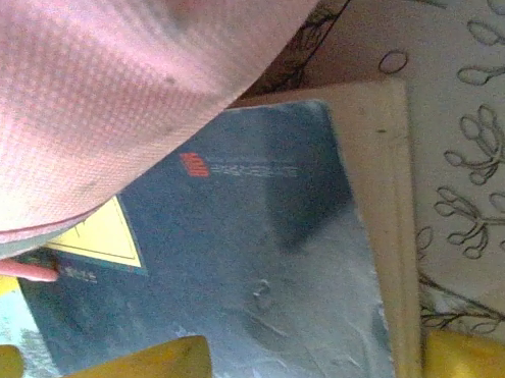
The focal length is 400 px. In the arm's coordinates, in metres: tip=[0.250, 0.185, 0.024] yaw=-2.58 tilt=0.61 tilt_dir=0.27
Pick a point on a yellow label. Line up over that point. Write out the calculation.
Yellow label: at (101, 237)
Where the gripper would land: (317, 352)
Offset right in the image ≈ -0.076 m
Offset up in the image ≈ 0.016 m
Image right, in the arm's axes = (cos(yaw), sin(yaw)) = (cos(-2.58), sin(-2.58)) = (-0.846, -0.533)
Image up, in the arm's axes = (-sin(yaw), cos(yaw)) = (0.533, -0.846)
Move = offset right × image right + offset up × image up = -0.076 × (-0.846, -0.533) + 0.016 × (0.533, -0.846) = (0.073, 0.027) m
Goal = tip + move = (0.250, 0.185) + (0.073, 0.027) = (0.323, 0.212) m
Length of the move = √(0.073² + 0.027²) = 0.078 m
Already lined up (within 0.02 m)? 0.078 ≥ 0.02, so no
